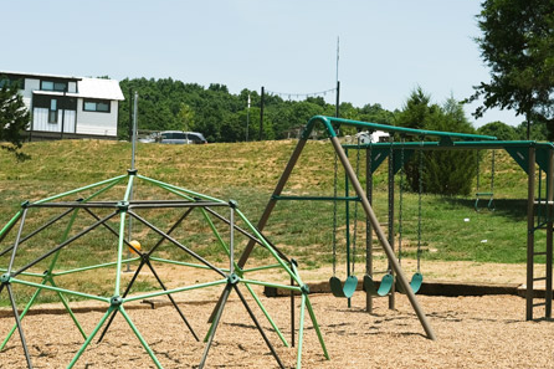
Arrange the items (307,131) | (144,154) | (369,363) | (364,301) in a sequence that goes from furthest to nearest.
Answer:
(144,154), (364,301), (307,131), (369,363)

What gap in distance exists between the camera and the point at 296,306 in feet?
33.5

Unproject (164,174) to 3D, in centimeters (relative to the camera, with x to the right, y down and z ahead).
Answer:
(-447, -39, 3506)

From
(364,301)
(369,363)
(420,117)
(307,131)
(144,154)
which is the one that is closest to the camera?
(369,363)

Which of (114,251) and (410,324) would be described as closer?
(410,324)

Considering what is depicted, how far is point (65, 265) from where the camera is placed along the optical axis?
15.8 m

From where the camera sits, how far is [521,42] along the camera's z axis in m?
26.7

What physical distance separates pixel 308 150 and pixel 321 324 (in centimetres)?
3139

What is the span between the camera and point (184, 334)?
7905 millimetres

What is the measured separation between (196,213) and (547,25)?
12.0m

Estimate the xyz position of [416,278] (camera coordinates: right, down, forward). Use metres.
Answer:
(1.46, 0.99, 9.01)

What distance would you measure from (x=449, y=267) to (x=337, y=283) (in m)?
6.84

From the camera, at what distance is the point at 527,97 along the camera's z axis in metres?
26.9

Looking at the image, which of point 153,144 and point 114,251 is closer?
point 114,251

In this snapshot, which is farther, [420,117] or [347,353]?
[420,117]

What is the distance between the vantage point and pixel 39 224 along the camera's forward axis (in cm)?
2080

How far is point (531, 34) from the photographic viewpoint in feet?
81.3

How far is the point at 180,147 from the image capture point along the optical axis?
4251 cm

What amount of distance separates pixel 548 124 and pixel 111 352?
20.9m

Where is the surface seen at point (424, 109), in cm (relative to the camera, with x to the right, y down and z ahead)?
(541, -274, 3165)

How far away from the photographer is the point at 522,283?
37.1 ft

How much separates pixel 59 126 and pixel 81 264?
4967 cm

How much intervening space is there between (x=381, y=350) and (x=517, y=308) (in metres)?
3.81
